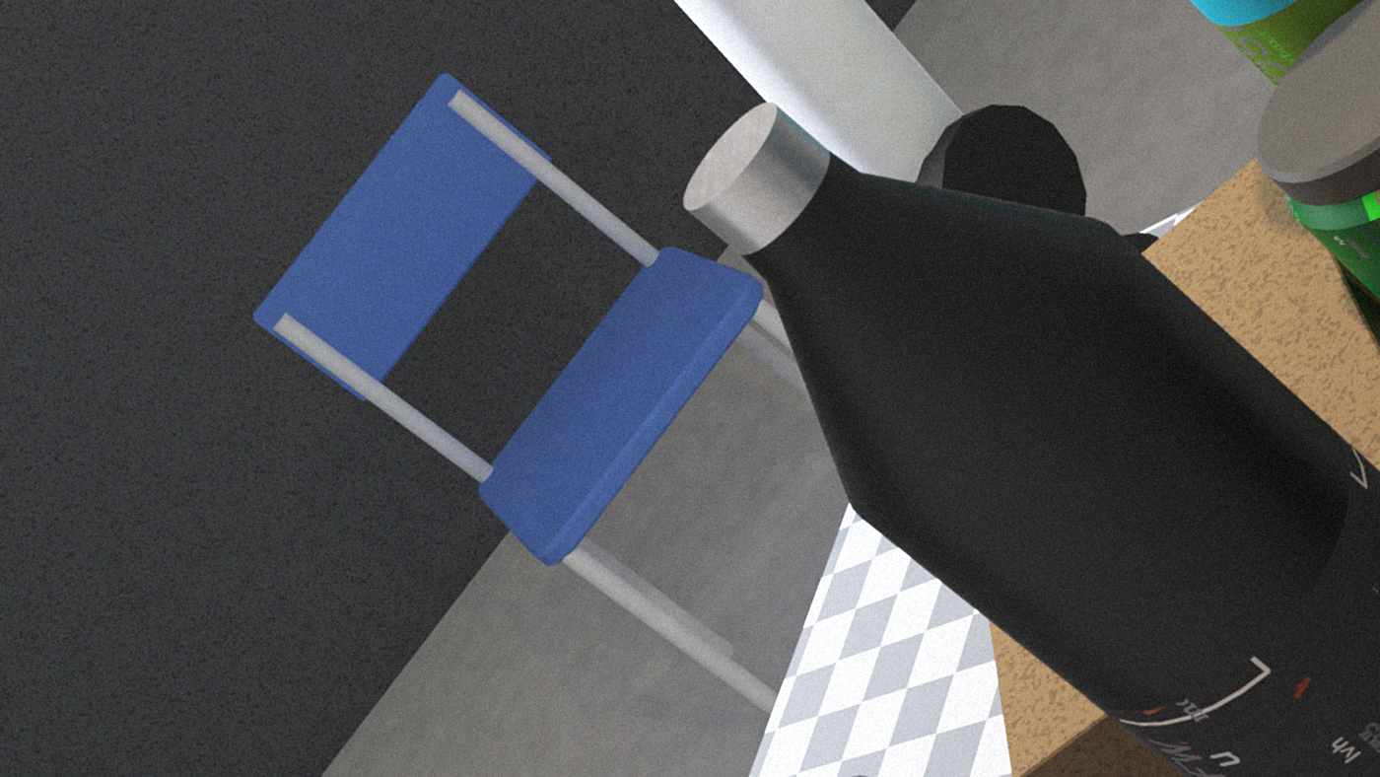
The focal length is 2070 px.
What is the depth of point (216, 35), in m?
3.827
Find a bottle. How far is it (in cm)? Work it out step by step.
Position in the image: (1074, 454)
Edge pixels: (946, 586), (1182, 291)
Apparent size = √((1182 - 946)² + (586 - 291)²) = 378 px
Physical size ≈ 8.5 cm
Depth = focal length · physical size / apparent size = 2070 · 8.5 / 378 = 46.5 cm
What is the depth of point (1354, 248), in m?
0.607
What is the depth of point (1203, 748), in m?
0.486
